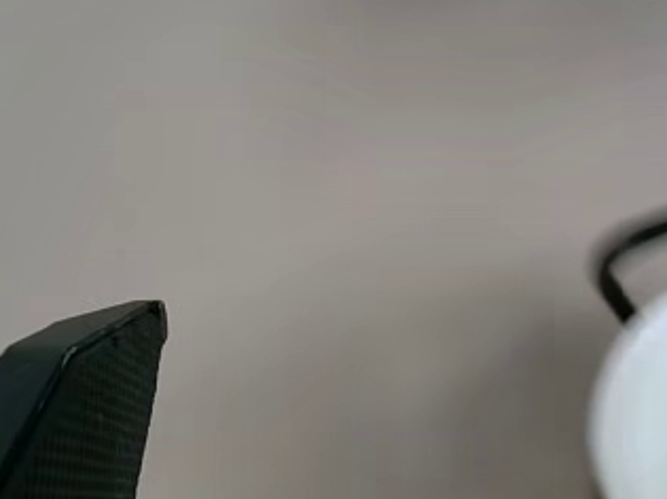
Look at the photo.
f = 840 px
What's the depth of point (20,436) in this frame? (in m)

~0.066m.

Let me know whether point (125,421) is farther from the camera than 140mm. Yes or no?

No.

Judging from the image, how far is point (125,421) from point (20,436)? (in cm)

~2.4cm.

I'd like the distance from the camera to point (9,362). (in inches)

~3.0in.

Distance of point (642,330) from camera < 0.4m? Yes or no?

Yes.

